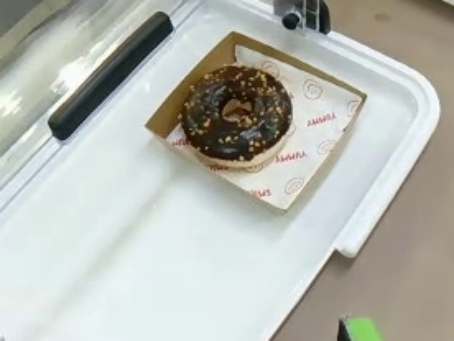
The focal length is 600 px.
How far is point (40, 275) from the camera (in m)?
0.48
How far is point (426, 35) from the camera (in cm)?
53.5
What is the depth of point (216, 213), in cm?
47.8
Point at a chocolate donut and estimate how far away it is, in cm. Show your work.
Position in the image: (236, 114)
Opposite edges: (188, 95), (284, 138)
Apparent size = √((284 - 188)² + (138 - 95)²) = 105 px
True size ≈ 9.0 cm
Depth = focal length × true size / apparent size = 600 × 9.0 / 105 = 51.4 cm
